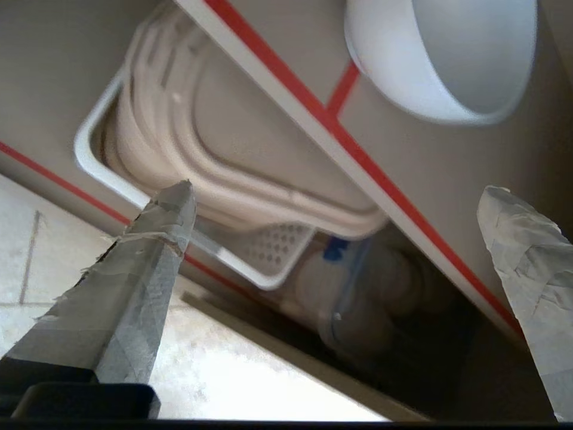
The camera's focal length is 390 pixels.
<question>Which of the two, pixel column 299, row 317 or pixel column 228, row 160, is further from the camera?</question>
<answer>pixel column 299, row 317</answer>
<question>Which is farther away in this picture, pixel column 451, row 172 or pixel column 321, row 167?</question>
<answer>pixel column 321, row 167</answer>
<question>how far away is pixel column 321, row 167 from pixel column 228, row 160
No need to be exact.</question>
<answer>8 centimeters</answer>
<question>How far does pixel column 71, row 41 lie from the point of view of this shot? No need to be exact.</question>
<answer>48 centimeters</answer>
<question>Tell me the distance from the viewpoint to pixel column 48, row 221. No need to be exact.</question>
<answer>55 centimeters</answer>
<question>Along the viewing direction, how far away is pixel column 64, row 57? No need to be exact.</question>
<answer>48 centimeters</answer>
